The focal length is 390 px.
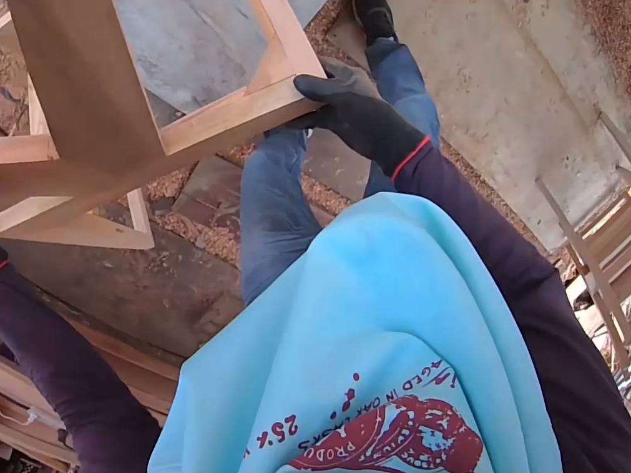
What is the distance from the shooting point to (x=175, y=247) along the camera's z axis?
144.0 centimetres

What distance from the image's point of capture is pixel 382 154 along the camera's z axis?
16.66 inches

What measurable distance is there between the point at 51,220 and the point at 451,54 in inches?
46.96

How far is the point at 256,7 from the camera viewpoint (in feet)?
1.416

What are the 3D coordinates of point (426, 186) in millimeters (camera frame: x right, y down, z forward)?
(119, -48, 390)

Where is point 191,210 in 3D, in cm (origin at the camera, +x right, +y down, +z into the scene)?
(-45.9, -9.4, 137.2)

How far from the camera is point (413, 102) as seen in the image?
0.749 m

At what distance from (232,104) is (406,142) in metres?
0.207

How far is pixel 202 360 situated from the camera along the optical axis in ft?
0.717

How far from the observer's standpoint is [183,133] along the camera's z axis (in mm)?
423

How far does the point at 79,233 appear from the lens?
0.548 meters

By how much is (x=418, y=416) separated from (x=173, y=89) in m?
0.800

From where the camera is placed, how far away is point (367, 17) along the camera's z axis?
96.1 cm

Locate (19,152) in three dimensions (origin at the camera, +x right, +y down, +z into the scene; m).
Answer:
(-0.292, -0.077, 0.292)

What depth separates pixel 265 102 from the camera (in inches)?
16.78
